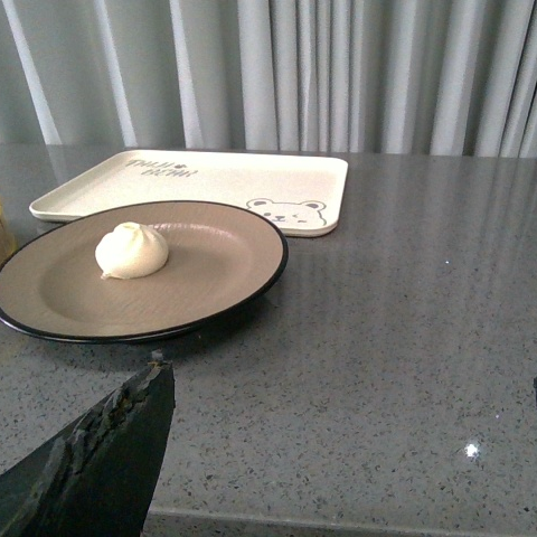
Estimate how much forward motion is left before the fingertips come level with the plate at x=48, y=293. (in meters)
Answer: That'd be 0.205 m.
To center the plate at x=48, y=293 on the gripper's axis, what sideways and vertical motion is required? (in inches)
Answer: The gripper should go 8.1 in to the left and 4.3 in down.
